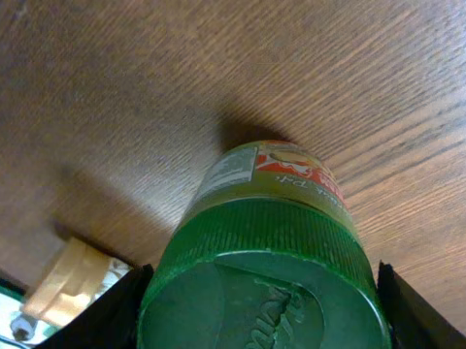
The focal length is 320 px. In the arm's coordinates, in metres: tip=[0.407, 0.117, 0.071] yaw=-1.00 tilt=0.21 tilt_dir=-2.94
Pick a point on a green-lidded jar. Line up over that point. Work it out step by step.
Green-lidded jar: at (262, 285)
Spot straight below the gripper: (255, 288)
Error right in the image ≈ 0.003 m
Error up in the image ≈ 0.012 m
Image right, in the arm's axes = (cos(yaw), sin(yaw)) = (cos(-1.00), sin(-1.00)) = (0.540, -0.841)
Image up, in the arm's axes = (-sin(yaw), cos(yaw)) = (0.841, 0.540)
Move = error right × image right + error up × image up = 0.003 × (0.540, -0.841) + 0.012 × (0.841, 0.540) = (0.012, 0.004) m
Goal = tip + move = (0.407, 0.117) + (0.012, 0.004) = (0.419, 0.121) m
Length of the move = √(0.012² + 0.004²) = 0.013 m
Lined up already (within 0.02 m)? 0.013 < 0.02, so yes
